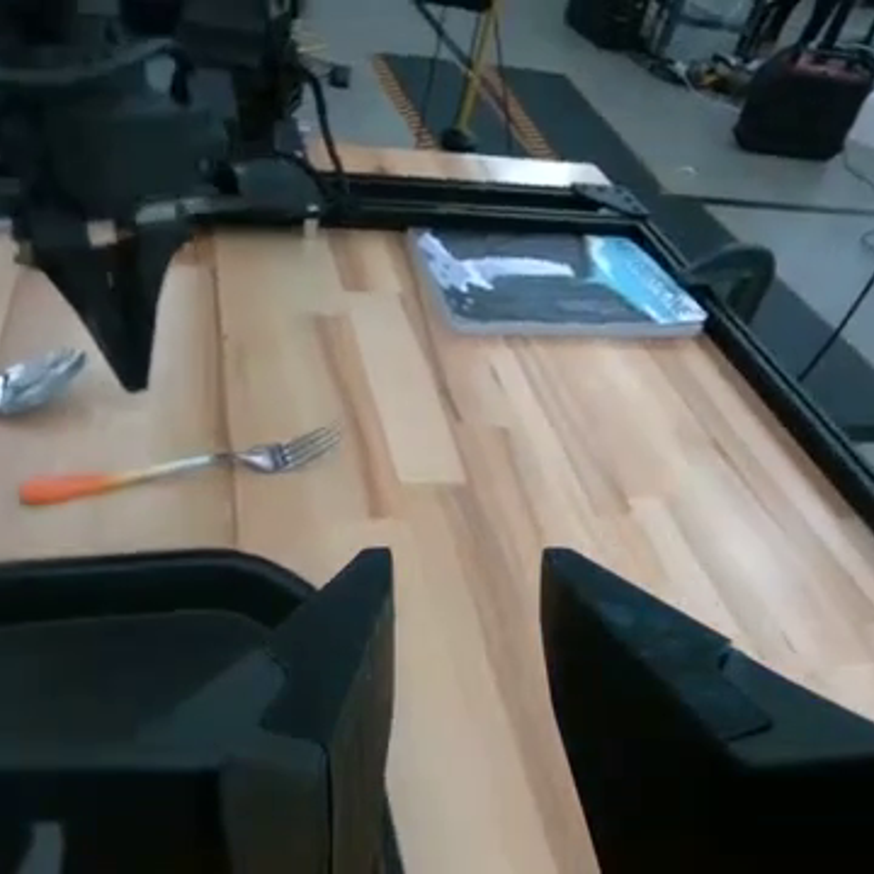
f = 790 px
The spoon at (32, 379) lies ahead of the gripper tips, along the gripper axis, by 34.5 centimetres.
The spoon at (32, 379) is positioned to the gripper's left.
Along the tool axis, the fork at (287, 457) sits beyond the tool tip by 32.9 centimetres.
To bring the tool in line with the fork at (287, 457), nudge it left.
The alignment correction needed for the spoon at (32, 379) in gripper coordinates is 22.9 centimetres left and 7.1 centimetres down.
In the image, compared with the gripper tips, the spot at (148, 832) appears lower.
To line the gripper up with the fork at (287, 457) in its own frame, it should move 8.0 centimetres left and 11.4 centimetres down.
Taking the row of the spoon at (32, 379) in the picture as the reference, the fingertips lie below it.
